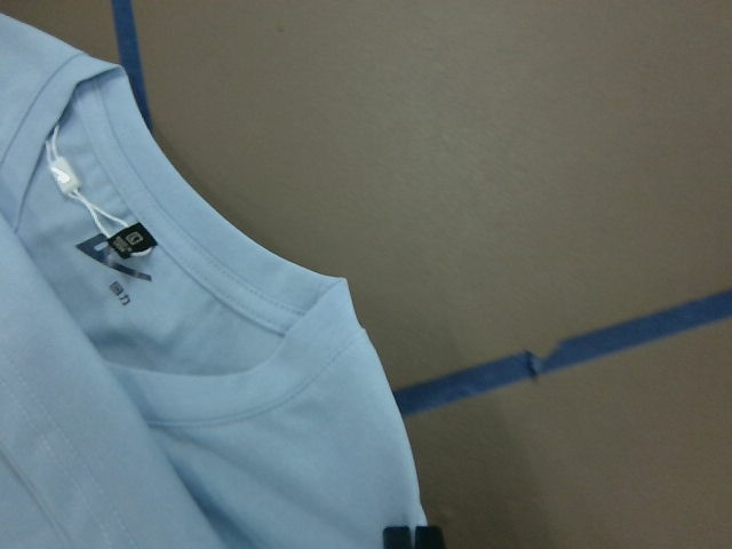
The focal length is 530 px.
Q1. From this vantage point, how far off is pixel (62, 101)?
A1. about 245 mm

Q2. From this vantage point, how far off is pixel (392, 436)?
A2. about 182 mm

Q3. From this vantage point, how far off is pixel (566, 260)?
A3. about 209 mm

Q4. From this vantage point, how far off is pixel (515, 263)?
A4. about 210 mm

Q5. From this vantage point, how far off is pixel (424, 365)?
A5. about 199 mm

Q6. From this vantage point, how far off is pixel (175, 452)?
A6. about 198 mm

